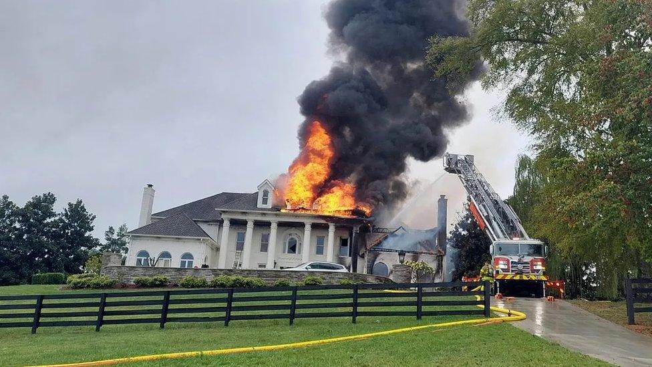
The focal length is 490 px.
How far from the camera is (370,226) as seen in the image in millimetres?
34719

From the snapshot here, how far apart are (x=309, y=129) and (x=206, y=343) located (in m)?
28.7

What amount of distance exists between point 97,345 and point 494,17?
64.9 feet

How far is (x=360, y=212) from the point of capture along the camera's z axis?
3453cm

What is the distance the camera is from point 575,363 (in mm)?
6953

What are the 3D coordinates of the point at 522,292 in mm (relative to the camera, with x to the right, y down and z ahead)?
(8447, 4691, 21109)

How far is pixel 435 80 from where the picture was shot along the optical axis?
121 feet

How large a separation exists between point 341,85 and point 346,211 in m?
9.62

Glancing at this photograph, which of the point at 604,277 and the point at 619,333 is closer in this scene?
the point at 619,333

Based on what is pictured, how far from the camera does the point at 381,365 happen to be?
6.96 meters

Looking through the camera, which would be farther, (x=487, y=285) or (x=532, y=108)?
(x=532, y=108)

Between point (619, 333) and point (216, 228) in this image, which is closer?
point (619, 333)

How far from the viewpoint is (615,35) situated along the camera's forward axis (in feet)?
46.6

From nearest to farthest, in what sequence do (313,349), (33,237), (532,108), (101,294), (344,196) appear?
1. (313,349)
2. (101,294)
3. (532,108)
4. (344,196)
5. (33,237)

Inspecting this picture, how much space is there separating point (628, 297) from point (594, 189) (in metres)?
3.10

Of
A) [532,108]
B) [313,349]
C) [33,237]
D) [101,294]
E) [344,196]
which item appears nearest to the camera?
[313,349]

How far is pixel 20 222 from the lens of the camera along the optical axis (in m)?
51.4

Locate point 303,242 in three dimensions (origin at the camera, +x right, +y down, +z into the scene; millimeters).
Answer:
(-1583, 4158, 34656)

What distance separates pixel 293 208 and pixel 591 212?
23.9 meters

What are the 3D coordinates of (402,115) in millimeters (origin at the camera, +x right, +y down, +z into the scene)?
(6049, -5389, 38750)

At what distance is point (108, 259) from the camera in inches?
974

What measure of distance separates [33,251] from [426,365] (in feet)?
173

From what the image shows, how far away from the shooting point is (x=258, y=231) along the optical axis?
3594cm
